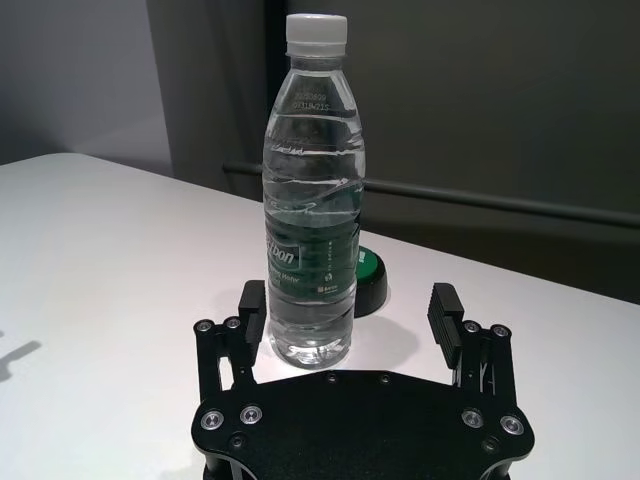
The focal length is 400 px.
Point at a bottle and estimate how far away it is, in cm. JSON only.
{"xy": [314, 145], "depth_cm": 21.2}
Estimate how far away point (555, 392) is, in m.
0.275
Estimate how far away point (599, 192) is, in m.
0.760
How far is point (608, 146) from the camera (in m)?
0.719
